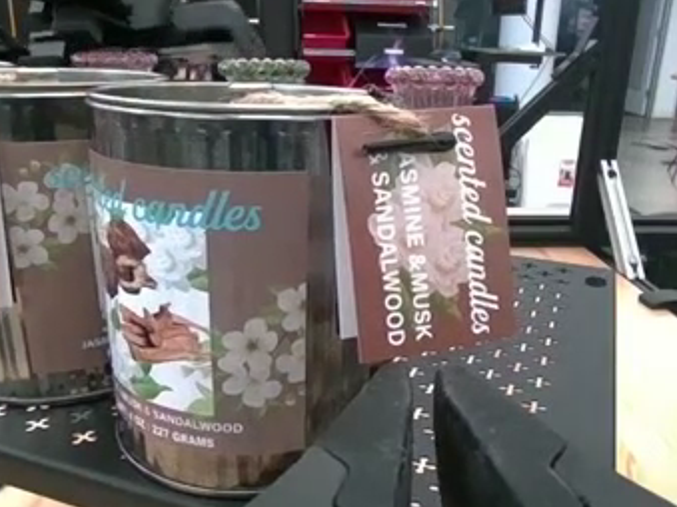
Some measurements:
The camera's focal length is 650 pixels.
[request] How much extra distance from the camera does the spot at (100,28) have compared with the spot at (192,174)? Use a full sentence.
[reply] The offset in depth of the spot at (100,28) relative to the spot at (192,174) is 229 millimeters.
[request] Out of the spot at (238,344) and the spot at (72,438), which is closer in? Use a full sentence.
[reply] In the comparison between the spot at (238,344) and the spot at (72,438), the closer to the camera is the spot at (238,344).
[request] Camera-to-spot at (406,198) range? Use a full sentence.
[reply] The z-distance from the camera to the spot at (406,198) is 132 millimeters.
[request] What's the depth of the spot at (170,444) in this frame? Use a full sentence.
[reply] The distance between the lens and the spot at (170,444) is 152 millimeters.
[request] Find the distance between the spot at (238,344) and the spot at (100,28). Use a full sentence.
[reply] In the real scene, the spot at (238,344) and the spot at (100,28) are separated by 283 millimeters, point to point.
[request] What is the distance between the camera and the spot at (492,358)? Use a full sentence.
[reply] Measured from the camera, the spot at (492,358) is 224 millimeters away.
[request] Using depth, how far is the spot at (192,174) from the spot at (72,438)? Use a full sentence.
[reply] A straight line from the spot at (192,174) to the spot at (72,438) would be 91 millimeters long.
